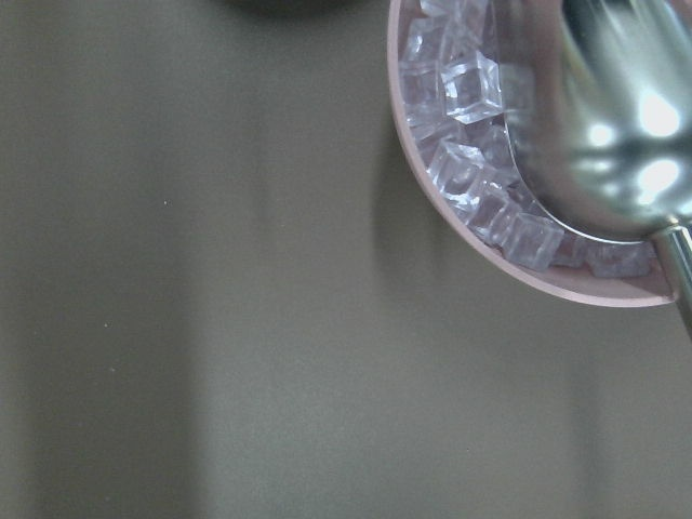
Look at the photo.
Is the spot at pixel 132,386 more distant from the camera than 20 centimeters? Yes.
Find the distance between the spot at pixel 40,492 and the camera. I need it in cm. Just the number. 28.1
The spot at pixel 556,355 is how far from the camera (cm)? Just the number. 30.4
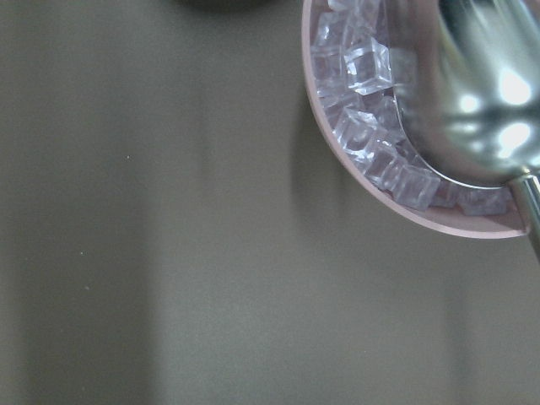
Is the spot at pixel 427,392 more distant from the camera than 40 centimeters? No.
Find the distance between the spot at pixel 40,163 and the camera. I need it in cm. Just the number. 27.0
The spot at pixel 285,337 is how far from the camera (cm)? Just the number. 29.5
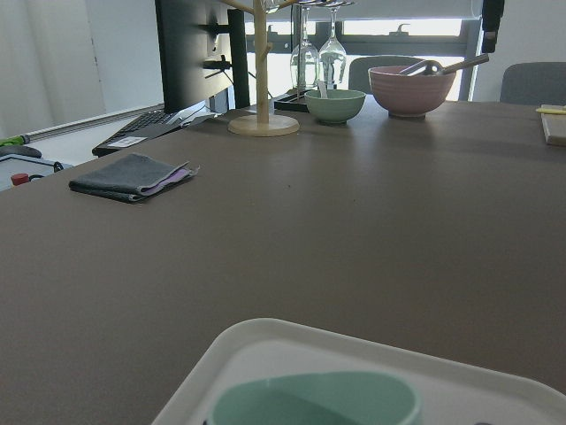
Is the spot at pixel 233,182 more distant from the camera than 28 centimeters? Yes.
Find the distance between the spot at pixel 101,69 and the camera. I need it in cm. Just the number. 211.0
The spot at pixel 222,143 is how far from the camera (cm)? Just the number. 76.3
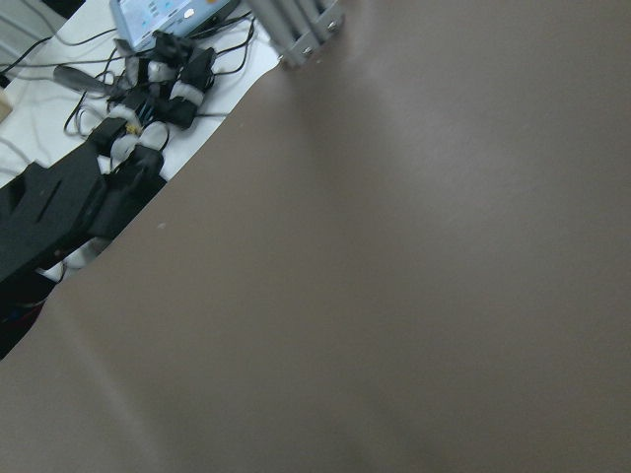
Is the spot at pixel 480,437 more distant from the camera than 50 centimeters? No.
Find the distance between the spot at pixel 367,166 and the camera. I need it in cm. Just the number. 36.0
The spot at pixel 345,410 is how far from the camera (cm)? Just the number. 29.2
